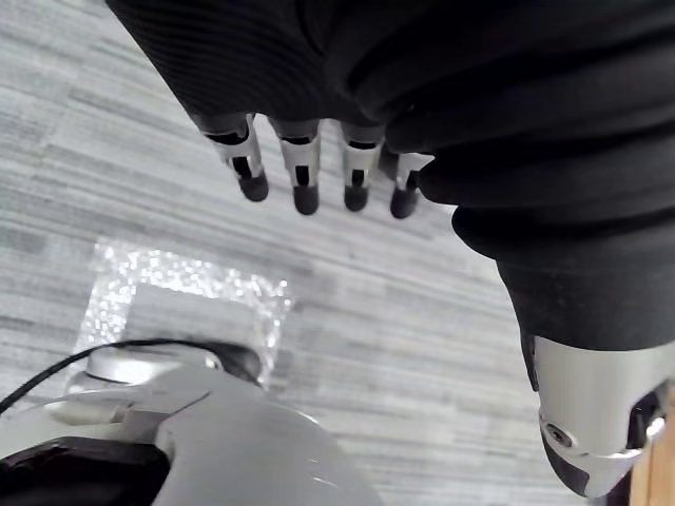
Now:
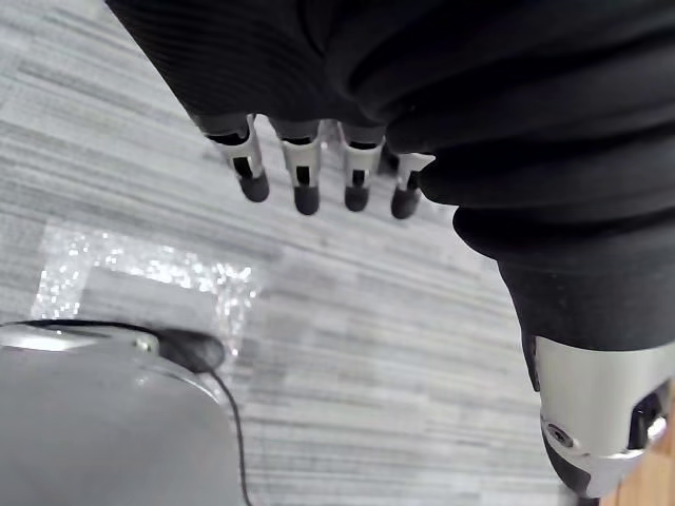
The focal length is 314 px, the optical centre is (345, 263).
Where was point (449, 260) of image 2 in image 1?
[473, 272]
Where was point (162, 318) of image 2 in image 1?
[203, 332]
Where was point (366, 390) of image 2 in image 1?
[396, 400]
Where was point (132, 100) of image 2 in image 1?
[174, 125]
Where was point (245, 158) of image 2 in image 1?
on the gripper
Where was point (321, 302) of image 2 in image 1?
[351, 314]
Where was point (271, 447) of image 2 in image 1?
hidden
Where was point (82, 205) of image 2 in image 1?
[129, 224]
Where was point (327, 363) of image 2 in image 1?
[358, 374]
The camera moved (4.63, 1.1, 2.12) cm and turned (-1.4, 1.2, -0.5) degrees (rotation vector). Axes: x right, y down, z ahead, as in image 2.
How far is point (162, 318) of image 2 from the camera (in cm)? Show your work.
Match in image 1: (203, 332)
Lens distortion: small
Corrected for the turn = (203, 332) rotated by (1.4, -1.2, 0.5) degrees = (195, 323)
Shift in x = 195 - 162 = 33 px
Pixels from centre = 195 - 345 = -150 px
Depth = (focal length * move right - pixels from centre * move ahead) / shift = (314 * 4.63 - (-150) * 2.12) / 33 = (1453.82 - (-318)) / 33 = 1771.82 / 33 = 53.7 cm
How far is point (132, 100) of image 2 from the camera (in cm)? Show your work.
Match in image 1: (174, 125)
Lens distortion: small
Corrected for the turn = (174, 125) rotated by (1.4, -1.2, 0.5) degrees = (165, 112)
Shift in x = 165 - 132 = 33 px
Pixels from centre = 165 - 345 = -180 px
Depth = (focal length * move right - pixels from centre * move ahead) / shift = (314 * 4.63 - (-180) * 2.12) / 33 = (1453.82 - (-381.6)) / 33 = 1835.42 / 33 = 55.6 cm
